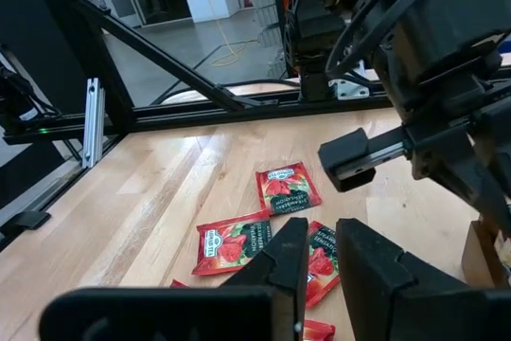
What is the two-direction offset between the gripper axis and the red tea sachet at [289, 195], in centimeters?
You'd move 1.4 centimeters to the left and 8.9 centimeters down.
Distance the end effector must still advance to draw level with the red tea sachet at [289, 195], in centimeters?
Something like 21.3 centimeters.
